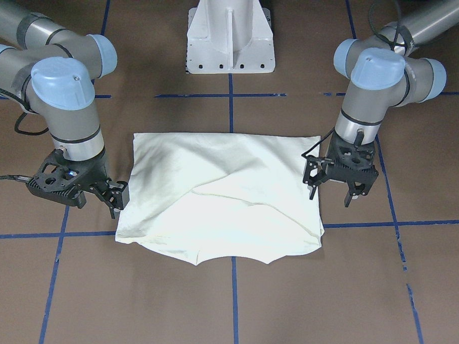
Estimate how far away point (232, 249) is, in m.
0.803
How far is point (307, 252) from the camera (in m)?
0.811
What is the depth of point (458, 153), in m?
0.961
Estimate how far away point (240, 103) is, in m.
0.984
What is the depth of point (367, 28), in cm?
113.3
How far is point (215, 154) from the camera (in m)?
0.904
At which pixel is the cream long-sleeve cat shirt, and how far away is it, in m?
(197, 198), 0.831 m
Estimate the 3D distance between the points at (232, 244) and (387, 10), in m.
0.961
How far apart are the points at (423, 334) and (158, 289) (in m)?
0.587
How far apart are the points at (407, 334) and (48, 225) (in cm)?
84.9
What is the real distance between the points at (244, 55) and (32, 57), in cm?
61.4
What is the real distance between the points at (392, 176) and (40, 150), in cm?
91.8
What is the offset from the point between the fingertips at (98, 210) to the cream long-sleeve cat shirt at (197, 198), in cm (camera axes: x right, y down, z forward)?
19.0, -2.1, 10.0
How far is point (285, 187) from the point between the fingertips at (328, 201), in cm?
13.3
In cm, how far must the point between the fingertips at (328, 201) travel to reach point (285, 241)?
13.9
